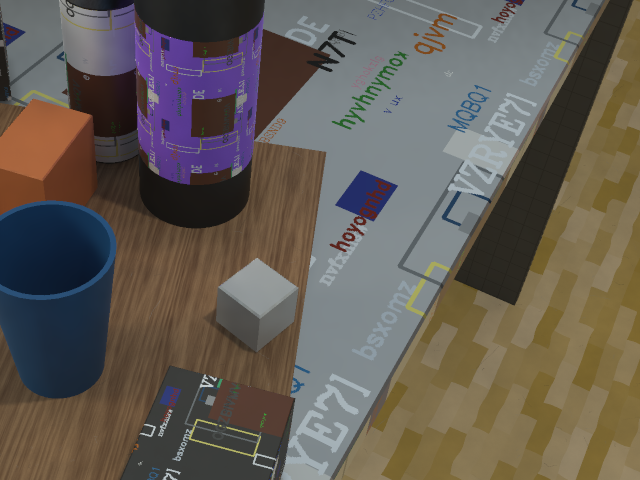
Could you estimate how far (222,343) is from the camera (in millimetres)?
604

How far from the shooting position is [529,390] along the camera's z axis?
4.765ft

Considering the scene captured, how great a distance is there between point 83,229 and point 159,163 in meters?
0.107

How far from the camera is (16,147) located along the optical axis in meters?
0.610

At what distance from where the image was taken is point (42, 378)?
1.796 feet

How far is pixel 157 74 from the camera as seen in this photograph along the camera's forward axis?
58.5 centimetres

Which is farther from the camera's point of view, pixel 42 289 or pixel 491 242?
pixel 491 242

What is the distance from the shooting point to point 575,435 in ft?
4.613

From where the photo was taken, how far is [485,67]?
83.7cm

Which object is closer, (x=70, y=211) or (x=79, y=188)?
(x=70, y=211)

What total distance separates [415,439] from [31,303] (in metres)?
0.956

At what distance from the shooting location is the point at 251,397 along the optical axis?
50.2 centimetres

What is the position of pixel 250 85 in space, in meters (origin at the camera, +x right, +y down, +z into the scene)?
(-0.042, -0.094, 0.607)

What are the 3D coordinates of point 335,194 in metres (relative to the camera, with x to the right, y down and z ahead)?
(0.011, -0.032, 0.709)

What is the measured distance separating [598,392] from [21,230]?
111.3 centimetres

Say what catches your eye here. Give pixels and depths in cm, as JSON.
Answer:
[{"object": "box", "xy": [47, 157], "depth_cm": 60.7}, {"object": "cup", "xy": [61, 322], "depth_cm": 50.6}]

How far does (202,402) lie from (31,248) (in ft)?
0.443

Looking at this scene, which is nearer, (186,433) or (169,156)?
(186,433)
